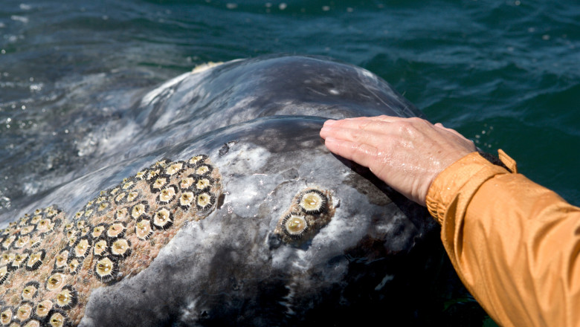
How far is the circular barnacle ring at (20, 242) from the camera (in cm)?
374.4
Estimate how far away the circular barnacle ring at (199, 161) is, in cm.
338.3
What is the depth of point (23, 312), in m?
3.223
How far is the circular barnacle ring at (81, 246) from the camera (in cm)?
326.6
